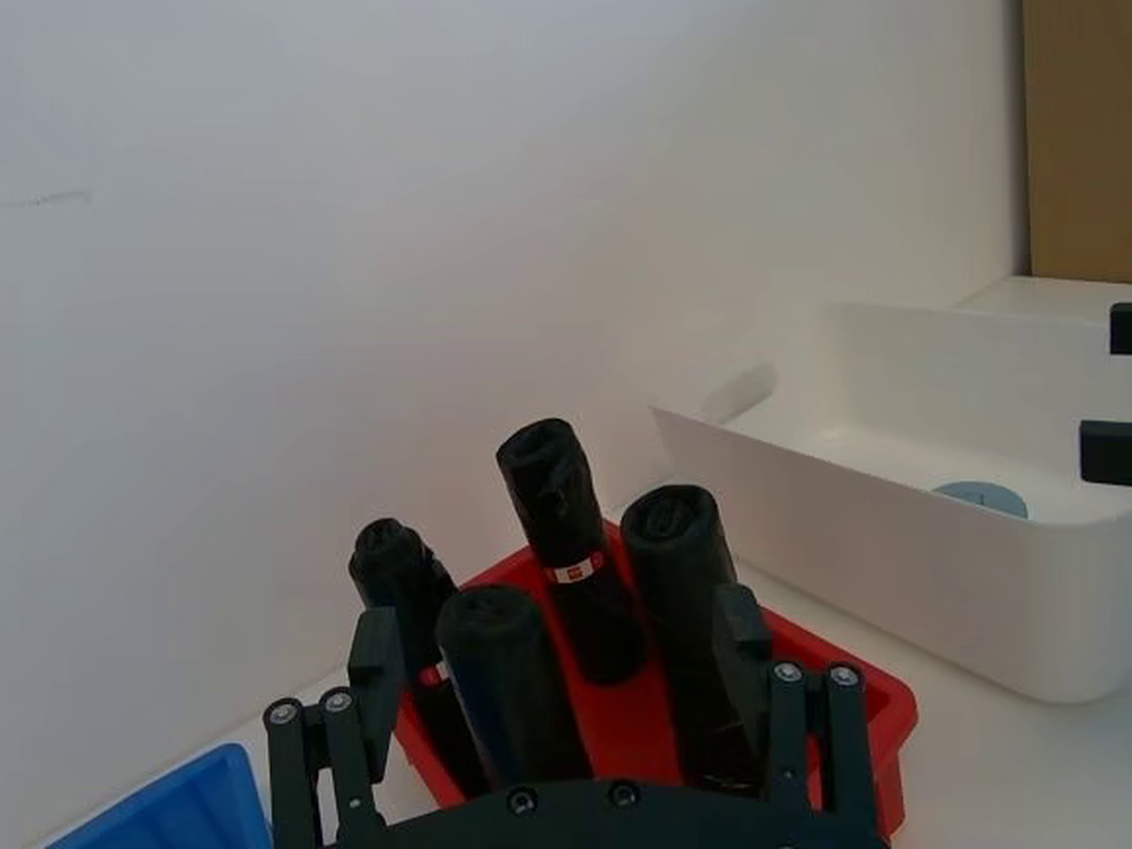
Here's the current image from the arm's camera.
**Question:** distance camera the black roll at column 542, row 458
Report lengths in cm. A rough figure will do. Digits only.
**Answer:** 39

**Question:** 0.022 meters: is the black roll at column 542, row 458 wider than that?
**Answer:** yes

